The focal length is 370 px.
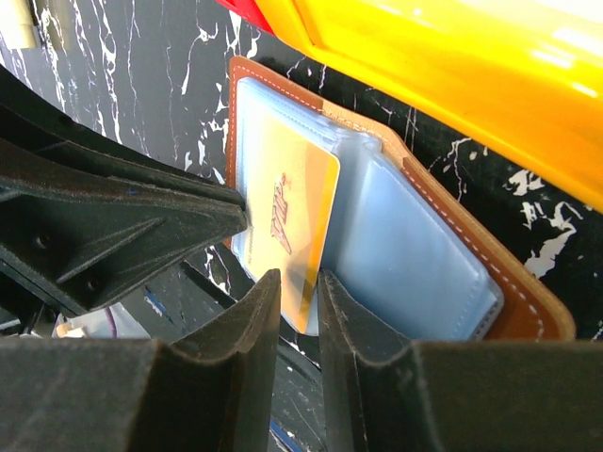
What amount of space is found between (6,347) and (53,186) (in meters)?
0.111

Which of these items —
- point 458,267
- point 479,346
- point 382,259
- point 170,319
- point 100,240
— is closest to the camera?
point 479,346

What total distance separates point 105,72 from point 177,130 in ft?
0.354

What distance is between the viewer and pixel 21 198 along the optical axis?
0.429ft

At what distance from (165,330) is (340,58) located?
32.4cm

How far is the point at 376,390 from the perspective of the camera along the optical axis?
46 mm

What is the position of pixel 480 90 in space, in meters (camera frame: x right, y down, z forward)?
(0.031, -0.024, 0.063)

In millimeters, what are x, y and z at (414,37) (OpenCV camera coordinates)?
(20, -34, 65)

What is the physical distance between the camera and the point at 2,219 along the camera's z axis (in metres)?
0.128

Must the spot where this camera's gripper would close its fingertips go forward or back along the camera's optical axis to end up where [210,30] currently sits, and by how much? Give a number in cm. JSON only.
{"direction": "forward", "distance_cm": 2.6}

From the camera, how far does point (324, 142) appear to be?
120 mm

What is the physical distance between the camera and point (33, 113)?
0.140 m

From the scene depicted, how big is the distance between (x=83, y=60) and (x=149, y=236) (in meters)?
0.232

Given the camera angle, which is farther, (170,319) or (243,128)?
(170,319)

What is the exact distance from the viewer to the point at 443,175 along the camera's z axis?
0.378ft

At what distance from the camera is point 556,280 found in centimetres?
10.0

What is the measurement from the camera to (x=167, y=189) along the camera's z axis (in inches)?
6.10

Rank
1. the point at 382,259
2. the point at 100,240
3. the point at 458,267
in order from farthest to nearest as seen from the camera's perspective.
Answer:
1. the point at 100,240
2. the point at 382,259
3. the point at 458,267

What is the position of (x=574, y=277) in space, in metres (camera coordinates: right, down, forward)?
(0.073, 0.013, 0.097)

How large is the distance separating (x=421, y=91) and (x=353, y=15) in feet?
0.066

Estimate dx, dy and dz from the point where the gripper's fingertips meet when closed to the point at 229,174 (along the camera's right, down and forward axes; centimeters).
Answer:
(-3.4, -4.7, 3.2)

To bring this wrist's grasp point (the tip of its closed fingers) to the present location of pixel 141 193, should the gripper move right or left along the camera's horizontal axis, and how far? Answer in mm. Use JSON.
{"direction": "left", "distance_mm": 62}

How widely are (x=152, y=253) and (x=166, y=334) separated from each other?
21.2cm

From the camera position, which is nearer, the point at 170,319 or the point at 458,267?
the point at 458,267

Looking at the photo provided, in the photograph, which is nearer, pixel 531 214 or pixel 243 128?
pixel 531 214

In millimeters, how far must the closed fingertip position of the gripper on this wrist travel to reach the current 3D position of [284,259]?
14

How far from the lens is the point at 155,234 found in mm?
158
